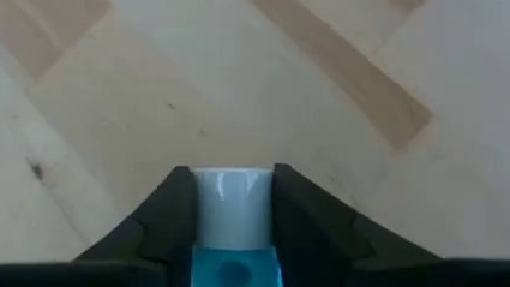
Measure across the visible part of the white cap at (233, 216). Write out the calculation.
Actual size ≈ 1.9 cm
Edges: (233, 168), (233, 249)
Apparent size = 249 - 168 = 81 px
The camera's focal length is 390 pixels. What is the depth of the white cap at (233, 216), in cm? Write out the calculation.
Distance from the camera = focal length · actual size / apparent size = 390 · 1.9 / 81 = 9.1 cm
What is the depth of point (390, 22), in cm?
12.1
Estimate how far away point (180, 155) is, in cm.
12.1
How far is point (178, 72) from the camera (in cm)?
12.7
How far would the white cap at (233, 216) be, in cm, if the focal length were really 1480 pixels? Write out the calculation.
Distance from the camera = focal length · actual size / apparent size = 1480 · 1.9 / 81 = 34.7 cm
